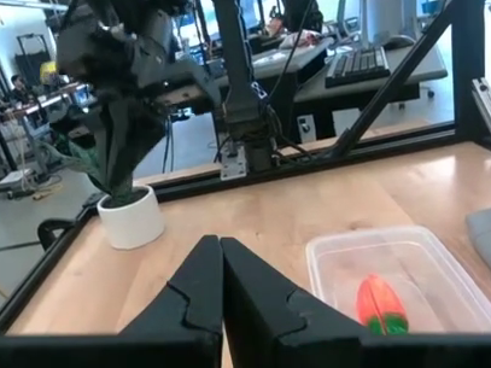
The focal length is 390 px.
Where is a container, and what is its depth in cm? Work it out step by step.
Location: (399, 253)
Edges: (407, 227), (407, 315)
Size in the image = 315 - 227 = 88 px
Actual size ~ 8.9 cm
Depth = focal length * actual size / size in the image = 390 * 8.9 / 88 = 39.4 cm
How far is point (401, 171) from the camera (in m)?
0.634
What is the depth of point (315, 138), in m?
1.100
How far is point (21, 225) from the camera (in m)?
3.605
